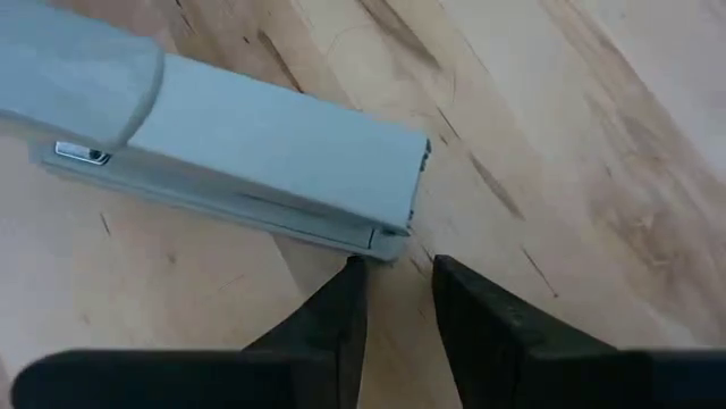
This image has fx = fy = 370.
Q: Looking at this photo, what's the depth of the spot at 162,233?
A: around 117 millimeters
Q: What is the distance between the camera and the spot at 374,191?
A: around 86 millimeters
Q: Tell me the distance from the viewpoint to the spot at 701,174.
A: around 118 millimeters
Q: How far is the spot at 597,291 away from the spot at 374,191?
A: around 79 millimeters
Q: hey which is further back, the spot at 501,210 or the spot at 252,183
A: the spot at 501,210
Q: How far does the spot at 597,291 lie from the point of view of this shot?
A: around 111 millimeters
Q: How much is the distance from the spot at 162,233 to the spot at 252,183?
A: around 53 millimeters
